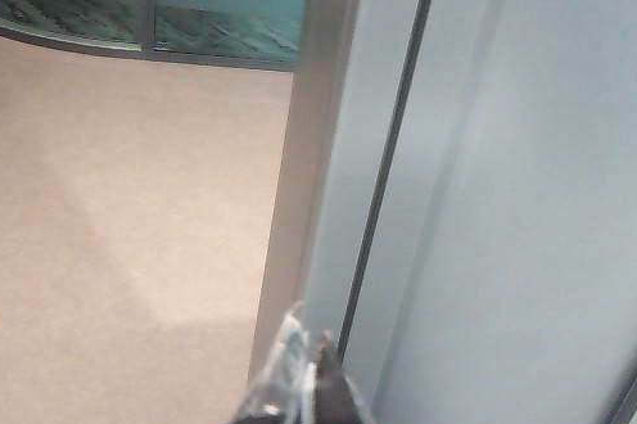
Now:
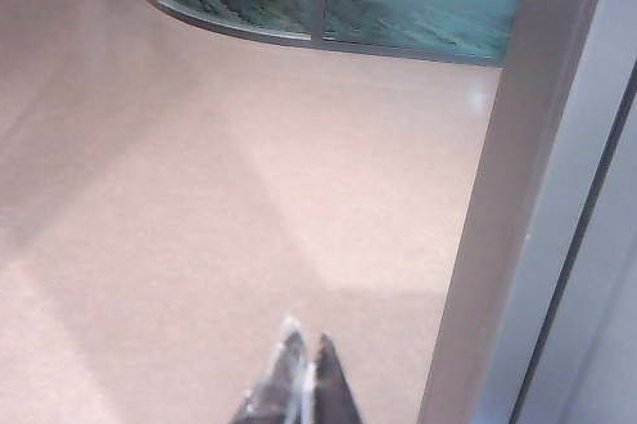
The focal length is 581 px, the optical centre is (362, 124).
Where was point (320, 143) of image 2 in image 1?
[153, 166]
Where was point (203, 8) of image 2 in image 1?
[13, 15]
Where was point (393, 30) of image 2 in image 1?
[232, 38]
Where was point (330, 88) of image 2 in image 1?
[164, 103]
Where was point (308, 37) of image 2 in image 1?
[138, 48]
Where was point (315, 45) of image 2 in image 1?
[146, 56]
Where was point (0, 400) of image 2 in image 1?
out of view
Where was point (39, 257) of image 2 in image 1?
out of view
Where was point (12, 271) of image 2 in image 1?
out of view
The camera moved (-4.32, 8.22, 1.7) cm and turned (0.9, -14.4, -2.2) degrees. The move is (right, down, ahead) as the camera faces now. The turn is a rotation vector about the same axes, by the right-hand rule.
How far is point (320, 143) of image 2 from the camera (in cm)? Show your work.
Same point in image 1: (153, 166)
Lens distortion: small
Without the rotation = (153, 166) rotated by (-0.9, 14.4, 2.2) degrees = (306, 168)
Parallax in y = 168 - 143 = 25 px
Pixels from centre = 168 - 124 = 44 px
Depth = (focal length · move down - pixels from centre · move ahead) / parallax = (581 · 8.22 - 44 · 1.7) / 25 = (4775.82 - 74.8) / 25 = 4701.02 / 25 = 188.0 cm
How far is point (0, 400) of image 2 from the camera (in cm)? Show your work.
Same point in image 1: out of view, so can't triangulate
Depth ≈ 99.3 cm
